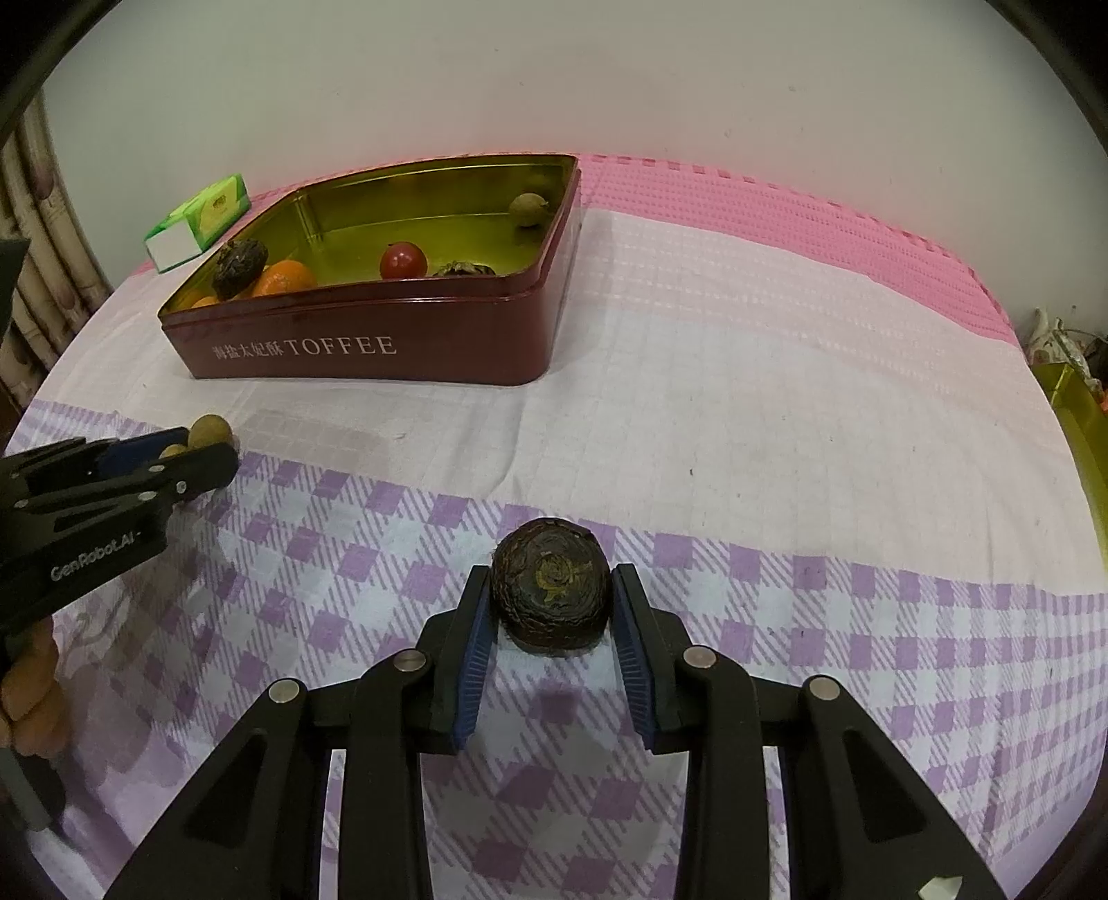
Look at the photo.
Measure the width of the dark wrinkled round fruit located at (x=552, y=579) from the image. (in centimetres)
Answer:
About 3.2 centimetres.
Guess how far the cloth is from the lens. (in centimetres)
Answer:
Maybe 15.0 centimetres.
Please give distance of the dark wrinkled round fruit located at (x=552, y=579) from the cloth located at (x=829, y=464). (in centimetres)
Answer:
approx 12.6 centimetres
